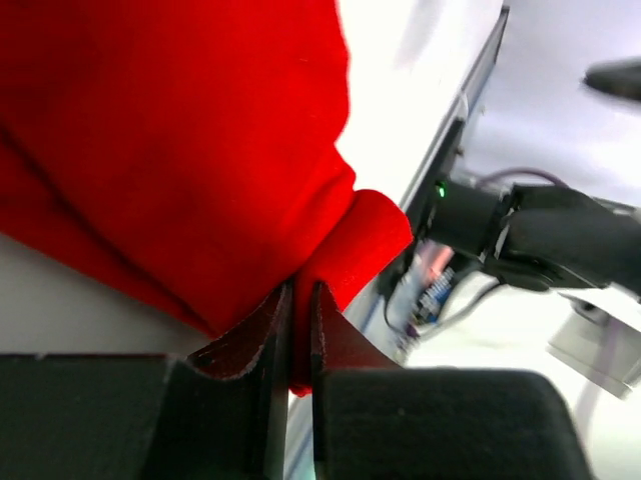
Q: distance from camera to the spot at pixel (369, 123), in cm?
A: Close to 18.6 centimetres.
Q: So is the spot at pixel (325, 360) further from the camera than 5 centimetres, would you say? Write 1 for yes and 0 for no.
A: 1
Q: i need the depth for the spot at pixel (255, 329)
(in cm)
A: About 9.5 centimetres.
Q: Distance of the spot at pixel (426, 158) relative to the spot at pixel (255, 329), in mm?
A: About 295 millimetres apart.
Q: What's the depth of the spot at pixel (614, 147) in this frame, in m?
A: Roughly 0.553 metres from the viewpoint.
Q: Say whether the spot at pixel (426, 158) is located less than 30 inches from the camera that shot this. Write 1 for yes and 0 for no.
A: 1
